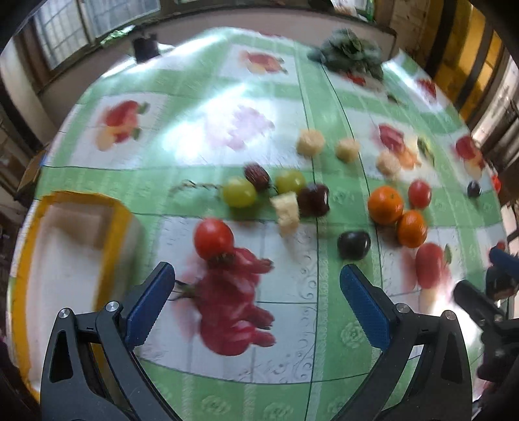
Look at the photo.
If a cursor that belongs on the red tomato at (213,239) sat on the dark cherry at (312,198) instead, which way would it be off, left or right? Answer in JSON.
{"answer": "right"}
For someone opposite the camera, to bring the red tomato at (213,239) closer to the dark round fruit at (354,244), should I say move it to your left or right? Answer in JSON.
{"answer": "left"}
In standard image coordinates, is the x value of the dark round fruit at (354,244) greater than half the image width? Answer in JSON.
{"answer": "yes"}
